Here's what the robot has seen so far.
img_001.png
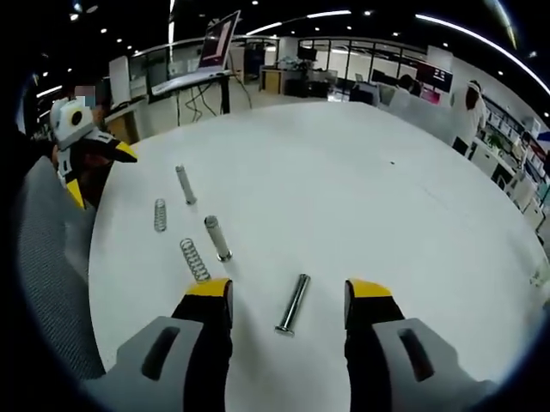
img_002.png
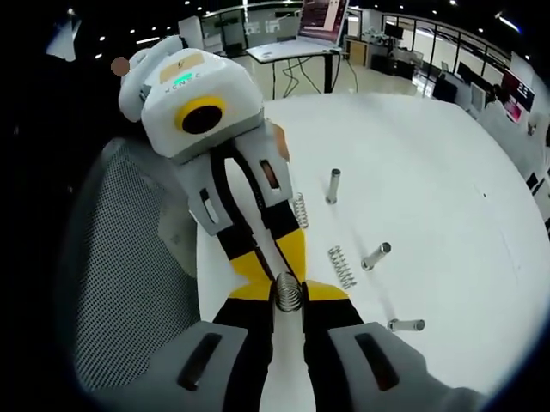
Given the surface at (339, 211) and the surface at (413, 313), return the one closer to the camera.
surface at (413, 313)
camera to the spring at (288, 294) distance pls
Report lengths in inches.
4.2
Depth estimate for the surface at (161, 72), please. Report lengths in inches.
2.5
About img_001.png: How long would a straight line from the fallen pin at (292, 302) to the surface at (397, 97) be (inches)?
49.8
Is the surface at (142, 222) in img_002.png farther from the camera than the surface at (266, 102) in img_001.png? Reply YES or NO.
NO.
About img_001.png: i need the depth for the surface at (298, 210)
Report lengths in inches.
9.4
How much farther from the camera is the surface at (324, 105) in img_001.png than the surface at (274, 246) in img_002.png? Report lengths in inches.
19.2
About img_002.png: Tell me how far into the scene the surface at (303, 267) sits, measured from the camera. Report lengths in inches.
5.2
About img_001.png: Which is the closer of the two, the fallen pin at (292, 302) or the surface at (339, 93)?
fallen pin at (292, 302)
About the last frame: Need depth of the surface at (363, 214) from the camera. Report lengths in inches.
9.6
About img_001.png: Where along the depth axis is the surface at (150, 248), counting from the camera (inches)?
7.1
